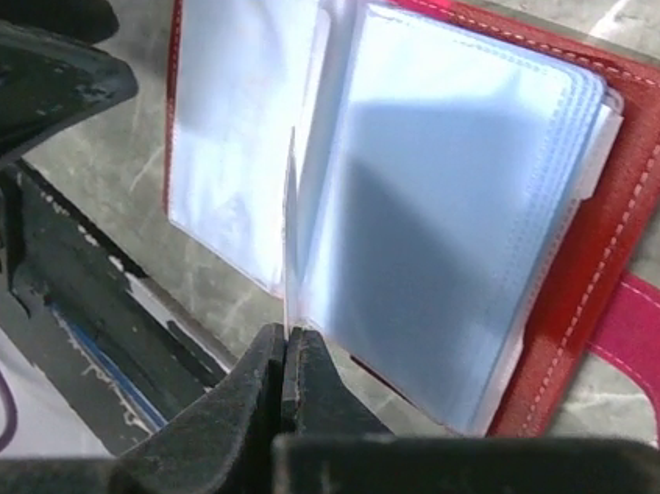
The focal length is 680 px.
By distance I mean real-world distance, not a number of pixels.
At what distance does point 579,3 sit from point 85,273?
262 millimetres

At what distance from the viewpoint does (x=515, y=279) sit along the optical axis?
152mm

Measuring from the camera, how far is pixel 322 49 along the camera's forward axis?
17.7 cm

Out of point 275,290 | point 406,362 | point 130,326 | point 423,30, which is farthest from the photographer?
point 130,326

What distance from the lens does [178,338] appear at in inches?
11.09

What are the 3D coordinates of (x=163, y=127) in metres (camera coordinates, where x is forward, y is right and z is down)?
(0.253, -0.062, -0.045)

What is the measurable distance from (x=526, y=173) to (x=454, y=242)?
0.03 meters

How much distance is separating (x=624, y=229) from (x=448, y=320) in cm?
4.7

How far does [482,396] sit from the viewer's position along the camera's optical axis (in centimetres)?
16.7

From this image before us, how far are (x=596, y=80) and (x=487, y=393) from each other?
77 millimetres

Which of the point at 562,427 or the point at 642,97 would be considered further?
the point at 562,427

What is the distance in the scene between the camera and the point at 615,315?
0.484 ft

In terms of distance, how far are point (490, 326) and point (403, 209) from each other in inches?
1.41

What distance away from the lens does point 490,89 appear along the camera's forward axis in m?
0.15

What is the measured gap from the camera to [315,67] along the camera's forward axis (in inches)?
7.07

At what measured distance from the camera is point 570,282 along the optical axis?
150 millimetres

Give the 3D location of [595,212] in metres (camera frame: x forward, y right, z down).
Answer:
(0.143, 0.056, -0.007)

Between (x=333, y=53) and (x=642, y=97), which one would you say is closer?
(x=642, y=97)

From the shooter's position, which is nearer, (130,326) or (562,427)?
(562,427)

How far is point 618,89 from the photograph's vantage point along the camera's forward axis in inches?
5.31

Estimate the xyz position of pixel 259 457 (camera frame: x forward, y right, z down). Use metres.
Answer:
(0.081, -0.008, 0.025)

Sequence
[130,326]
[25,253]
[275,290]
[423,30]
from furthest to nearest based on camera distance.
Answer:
[25,253]
[130,326]
[275,290]
[423,30]
